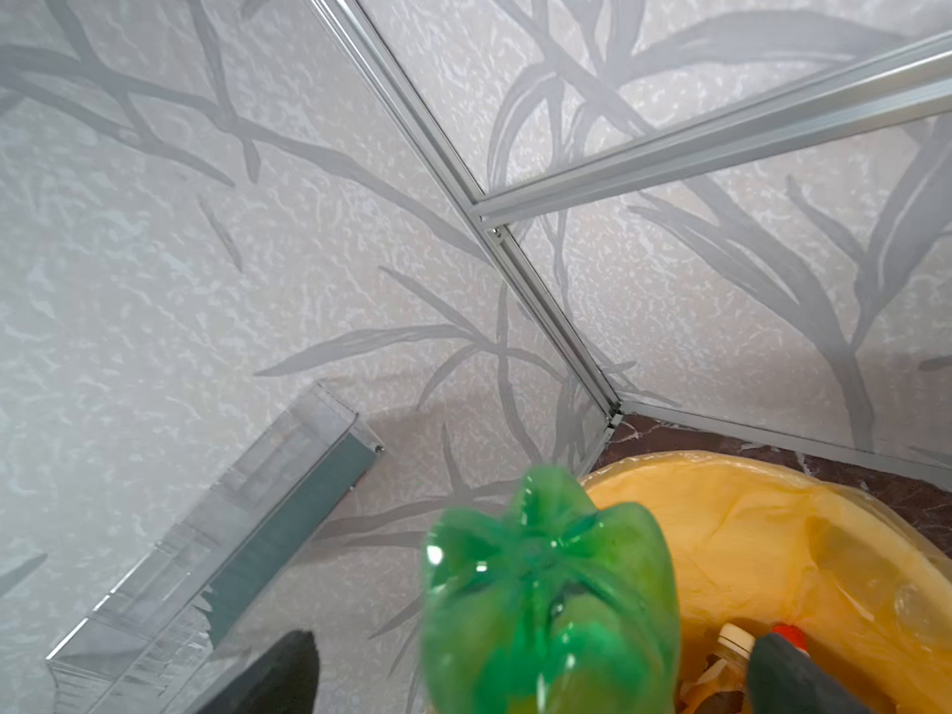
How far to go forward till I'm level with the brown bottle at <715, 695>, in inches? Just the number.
6.4
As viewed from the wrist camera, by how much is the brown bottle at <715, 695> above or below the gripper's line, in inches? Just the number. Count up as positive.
-10.9
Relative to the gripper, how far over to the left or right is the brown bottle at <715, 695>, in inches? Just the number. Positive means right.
6.0
